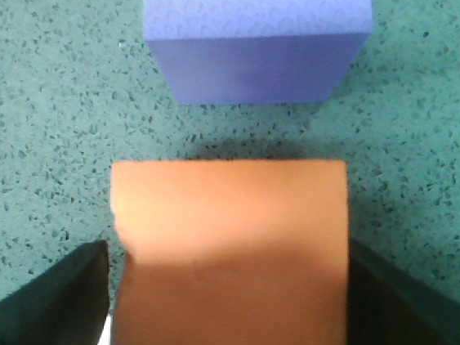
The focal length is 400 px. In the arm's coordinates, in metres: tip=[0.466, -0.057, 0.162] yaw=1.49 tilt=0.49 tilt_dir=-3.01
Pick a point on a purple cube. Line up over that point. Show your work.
Purple cube: at (223, 48)
Spot straight below the gripper: (214, 289)
Gap right in the image ≈ 0.002 m
Gap up in the image ≈ 0.066 m
Image right, in the arm's axes = (cos(yaw), sin(yaw)) = (cos(1.49), sin(1.49)) = (0.081, 0.997)
Image up, in the arm's axes = (-sin(yaw), cos(yaw)) = (-0.997, 0.081)
Move = gap right · image right + gap up · image up = 0.002 · (0.081, 0.997) + 0.066 · (-0.997, 0.081) = (-0.066, 0.007) m
New position = tip + move = (0.466, -0.057) + (-0.066, 0.007) = (0.400, -0.050) m
Distance to move = √((-0.066)² + 0.007²) = 0.066 m
Lined up to begin with (within 0.02 m)? 0.066 ≥ 0.02, so no
